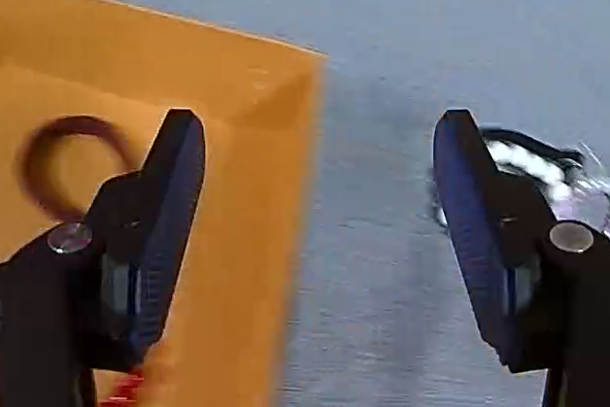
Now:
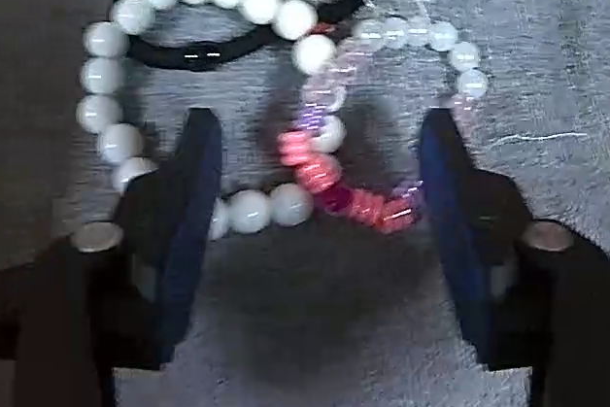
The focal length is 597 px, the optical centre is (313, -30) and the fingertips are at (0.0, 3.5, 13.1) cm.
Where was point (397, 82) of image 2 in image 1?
[588, 209]
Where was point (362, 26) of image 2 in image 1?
[580, 180]
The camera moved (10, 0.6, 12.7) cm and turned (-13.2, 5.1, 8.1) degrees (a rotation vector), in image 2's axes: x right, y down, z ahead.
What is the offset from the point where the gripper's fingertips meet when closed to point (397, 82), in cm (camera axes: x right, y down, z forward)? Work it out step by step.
Match in image 1: (588, 209)
Lens distortion: too large to triangulate
Depth ≈ 14.7 cm
Right of the camera = (x − centre x) × depth ÷ focal length = (397 − 313) × 14.7 ÷ 597 = 2.1 cm
Down from the camera = (y − centre y) × depth ÷ focal length = (82 − (-30)) × 14.7 ÷ 597 = 2.8 cm
Offset = (right, down, depth) − fingertips = (2.1, 2.8, 14.7) − (0.0, 3.5, 13.1) = (2.1, -0.7, 1.6) cm
Between the fingers? no
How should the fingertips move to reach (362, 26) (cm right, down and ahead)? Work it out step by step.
Match in image 1: (580, 180)
Lens distortion: too large to triangulate
Depth ≈ 14.4 cm
Right of the camera = (x − centre x) × depth ÷ focal length = (362 − 313) × 14.4 ÷ 597 = 1.2 cm
Down from the camera = (y − centre y) × depth ÷ focal length = (26 − (-30)) × 14.4 ÷ 597 = 1.4 cm
Offset = (right, down, depth) − fingertips = (1.2, 1.4, 14.4) − (0.0, 3.5, 13.1) = (1.2, -2.1, 1.3) cm
Between the fingers? no
